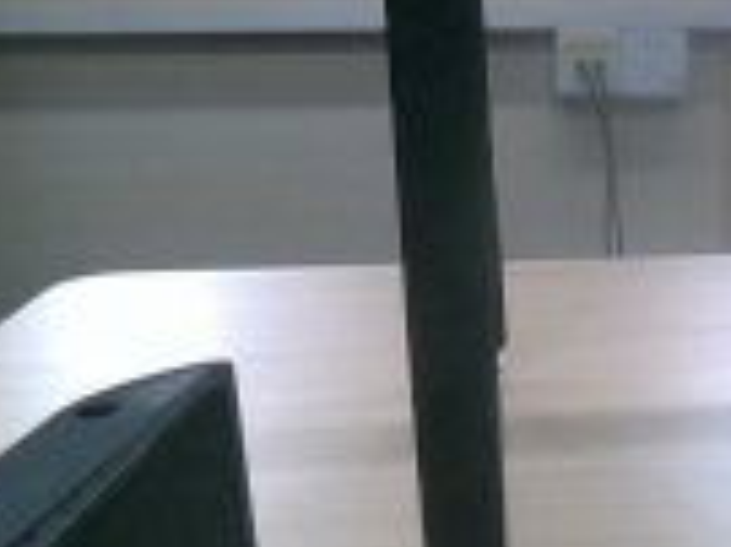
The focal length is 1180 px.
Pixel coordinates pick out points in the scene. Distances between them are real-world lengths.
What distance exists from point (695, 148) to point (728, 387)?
121.5 cm

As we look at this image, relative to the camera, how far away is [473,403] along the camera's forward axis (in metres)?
0.18

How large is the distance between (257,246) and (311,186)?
0.353 ft

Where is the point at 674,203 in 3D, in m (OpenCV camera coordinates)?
(0.411, -0.096, 1.542)

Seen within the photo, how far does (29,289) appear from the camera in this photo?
1.67 metres

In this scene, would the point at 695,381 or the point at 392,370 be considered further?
the point at 392,370

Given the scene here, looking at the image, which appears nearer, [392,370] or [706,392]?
[706,392]

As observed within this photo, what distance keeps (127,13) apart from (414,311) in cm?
142.9

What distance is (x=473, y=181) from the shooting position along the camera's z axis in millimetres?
171

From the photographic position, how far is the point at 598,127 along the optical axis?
5.011 feet

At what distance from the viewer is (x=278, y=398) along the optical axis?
393 mm

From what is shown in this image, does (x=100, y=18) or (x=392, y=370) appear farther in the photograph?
(x=100, y=18)

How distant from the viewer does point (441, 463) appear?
0.601 ft

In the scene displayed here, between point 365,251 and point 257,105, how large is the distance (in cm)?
22.7

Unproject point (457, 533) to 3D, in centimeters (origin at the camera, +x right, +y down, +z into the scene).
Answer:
(1.5, 4.1, 18.5)

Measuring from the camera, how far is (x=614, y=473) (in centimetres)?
31.3

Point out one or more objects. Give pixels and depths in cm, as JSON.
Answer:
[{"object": "stand", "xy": [446, 354], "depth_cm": 17.8}]

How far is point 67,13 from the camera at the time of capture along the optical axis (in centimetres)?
155.3
